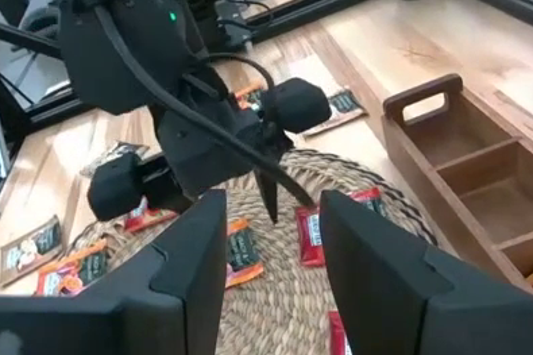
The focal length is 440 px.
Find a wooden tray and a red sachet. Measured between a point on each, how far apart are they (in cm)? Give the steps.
Wooden tray: at (508, 209), depth ≈ 32.1 cm
Red sachet: at (336, 348), depth ≈ 28.7 cm
Gap across the image ≈ 15.9 cm
Depth gap = 32.1 - 28.7 = 3.4 cm
Distance = √(gap across the image² + depth gap²) = √(15.9² + 3.4²) = 16.3 cm
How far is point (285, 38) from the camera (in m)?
0.696
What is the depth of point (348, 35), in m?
0.633
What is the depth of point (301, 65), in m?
0.613
